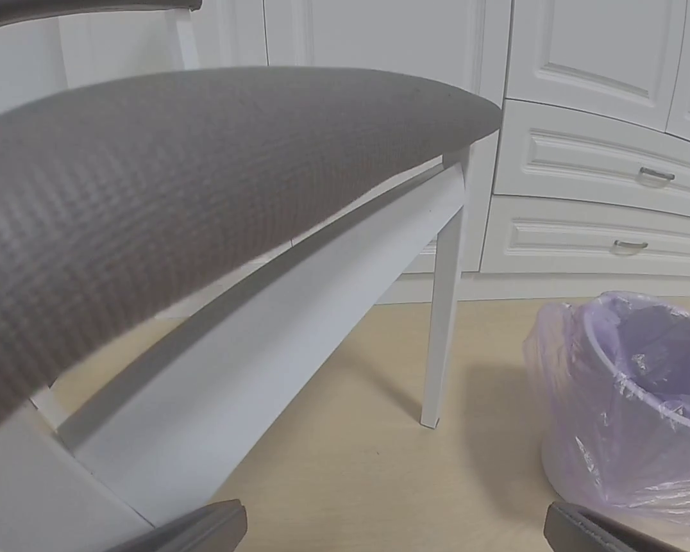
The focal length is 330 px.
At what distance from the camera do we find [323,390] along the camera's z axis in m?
0.56

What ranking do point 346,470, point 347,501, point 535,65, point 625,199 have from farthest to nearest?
point 625,199
point 535,65
point 346,470
point 347,501

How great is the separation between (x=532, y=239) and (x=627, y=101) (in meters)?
0.36

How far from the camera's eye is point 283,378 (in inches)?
4.21

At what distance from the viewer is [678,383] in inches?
11.15

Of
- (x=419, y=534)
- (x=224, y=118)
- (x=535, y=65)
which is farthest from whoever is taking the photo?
(x=535, y=65)

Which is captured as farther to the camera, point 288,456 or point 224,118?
point 288,456

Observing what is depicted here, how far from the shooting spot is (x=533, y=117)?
1.765ft

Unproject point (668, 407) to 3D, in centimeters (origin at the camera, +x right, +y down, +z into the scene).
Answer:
(28.7, 10.4, 19.4)

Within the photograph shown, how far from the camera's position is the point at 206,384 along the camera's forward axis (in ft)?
0.27

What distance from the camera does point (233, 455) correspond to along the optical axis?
0.285 feet

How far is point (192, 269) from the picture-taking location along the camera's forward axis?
0.162ft

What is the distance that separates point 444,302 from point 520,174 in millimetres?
405

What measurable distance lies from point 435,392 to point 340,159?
416 millimetres

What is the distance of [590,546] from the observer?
46 mm

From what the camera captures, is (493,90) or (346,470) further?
(493,90)

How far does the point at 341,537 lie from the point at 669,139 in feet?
3.20

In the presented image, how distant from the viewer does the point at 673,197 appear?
0.57 metres

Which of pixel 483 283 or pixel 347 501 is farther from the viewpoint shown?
pixel 483 283

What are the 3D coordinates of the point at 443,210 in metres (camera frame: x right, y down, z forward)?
(0.073, -0.051, 0.246)

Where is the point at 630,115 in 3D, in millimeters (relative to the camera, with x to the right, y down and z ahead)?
(552, -361, 507)

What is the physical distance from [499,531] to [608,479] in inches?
6.70

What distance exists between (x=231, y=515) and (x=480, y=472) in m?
0.43
